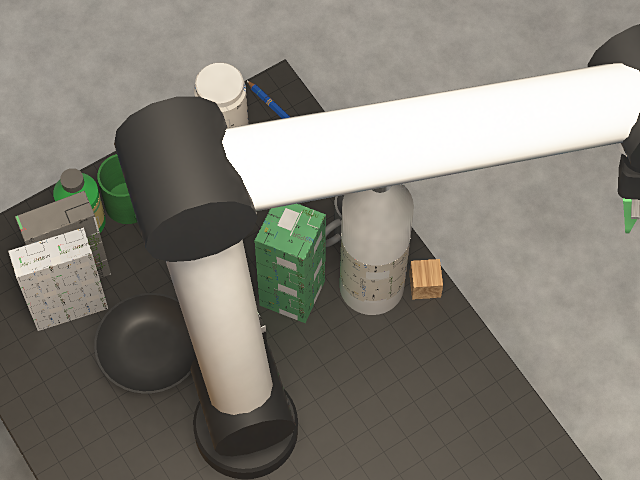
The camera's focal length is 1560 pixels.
Query: Please give distance of the bottle at (375, 248) from the surface at (69, 342).
(A) 2.0 m
(B) 0.2 m
(C) 0.5 m
(D) 1.0 m
Result: C
Query: Next, the distance between the box at (59, 279) and the cube at (426, 279).
(A) 0.1 m
(B) 0.3 m
(C) 0.2 m
(D) 0.5 m
Result: D
Query: Looking at this photo, what's the depth of the bottle at (375, 248)?
(A) 1.9 m
(B) 3.6 m
Result: A
Query: the depth at the box at (59, 279)?
(A) 2.0 m
(B) 7.0 m
(C) 1.1 m
(D) 3.7 m
Result: A
